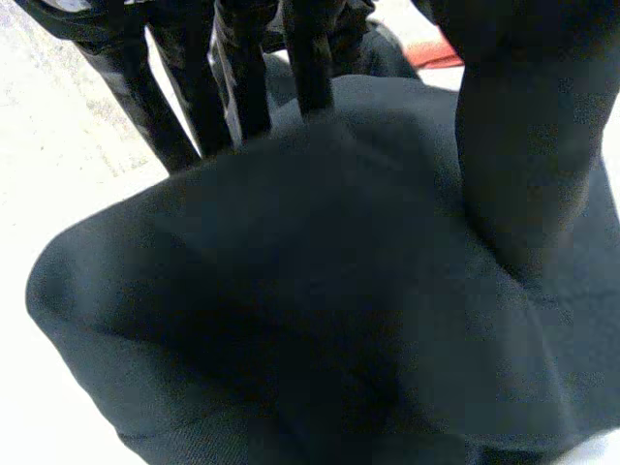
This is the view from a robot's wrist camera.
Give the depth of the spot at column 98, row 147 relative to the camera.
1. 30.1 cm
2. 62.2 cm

2. 62.2 cm

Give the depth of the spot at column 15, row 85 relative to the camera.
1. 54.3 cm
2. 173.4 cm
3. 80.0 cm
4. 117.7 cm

1. 54.3 cm

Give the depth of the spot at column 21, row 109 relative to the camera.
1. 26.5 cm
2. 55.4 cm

2. 55.4 cm

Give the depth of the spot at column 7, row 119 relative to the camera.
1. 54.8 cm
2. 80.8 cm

1. 54.8 cm

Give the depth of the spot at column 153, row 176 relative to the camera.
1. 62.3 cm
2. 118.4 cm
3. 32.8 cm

1. 62.3 cm

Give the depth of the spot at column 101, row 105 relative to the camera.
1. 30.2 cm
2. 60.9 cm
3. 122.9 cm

2. 60.9 cm

